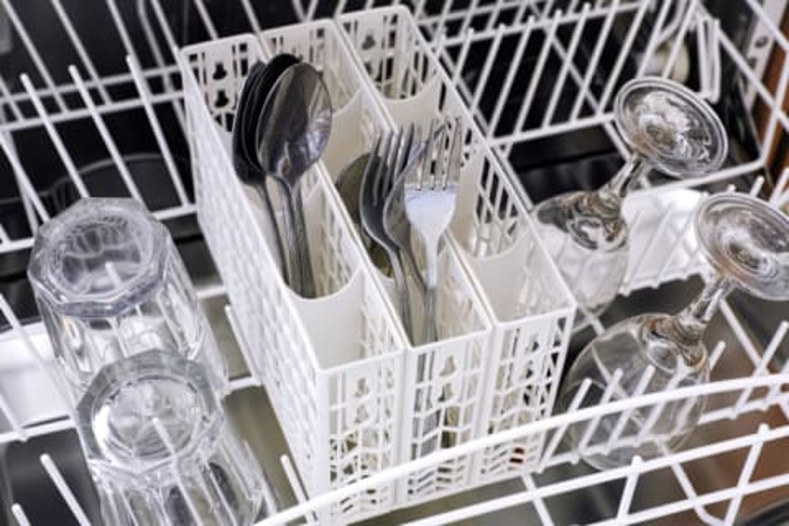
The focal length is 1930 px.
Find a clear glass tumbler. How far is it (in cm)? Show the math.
Pixel: (115, 290)
Edge pixels: (45, 224), (222, 385)
Span in pixels = sqrt((222 - 45)^2 + (385 - 224)^2) = 239 px
True span ≈ 11.8 cm
Distance = focal length * true span / span in pixels = 1930 * 11.8 / 239 = 95.3 cm
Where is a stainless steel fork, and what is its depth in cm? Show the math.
Pixel: (434, 204)
Edge pixels: (423, 342), (441, 122)
Span in pixels = sqrt((441 - 423)^2 + (342 - 122)^2) = 221 px
True span ≈ 10.3 cm
Distance = focal length * true span / span in pixels = 1930 * 10.3 / 221 = 90.0 cm
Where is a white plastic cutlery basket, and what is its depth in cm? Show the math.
Pixel: (469, 291)
Edge pixels: (232, 40), (493, 479)
Span in pixels = sqrt((493 - 232)^2 + (479 - 40)^2) = 511 px
True span ≈ 24.8 cm
Distance = focal length * true span / span in pixels = 1930 * 24.8 / 511 = 93.7 cm
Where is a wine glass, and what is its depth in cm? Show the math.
Pixel: (599, 212)
Edge pixels: (576, 327), (687, 91)
Span in pixels = sqrt((687 - 576)^2 + (327 - 91)^2) = 261 px
True span ≈ 13.3 cm
Distance = focal length * true span / span in pixels = 1930 * 13.3 / 261 = 98.3 cm
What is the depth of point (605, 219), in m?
1.012
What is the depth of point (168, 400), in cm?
87.9
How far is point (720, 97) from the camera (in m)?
1.161
